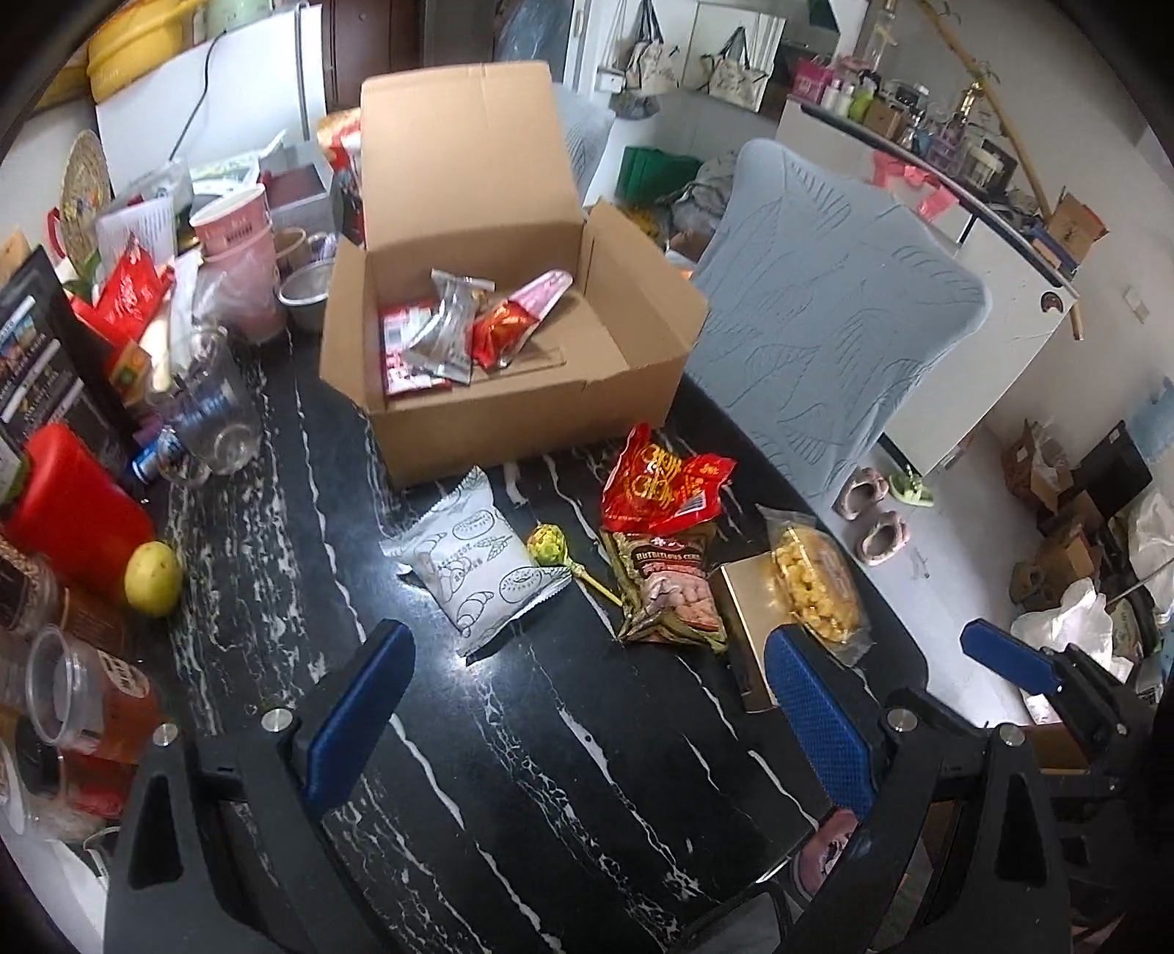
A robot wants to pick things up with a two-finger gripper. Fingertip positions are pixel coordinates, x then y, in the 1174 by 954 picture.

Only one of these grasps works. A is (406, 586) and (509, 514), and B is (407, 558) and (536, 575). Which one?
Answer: A

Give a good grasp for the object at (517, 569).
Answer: [[418, 605], [521, 529]]

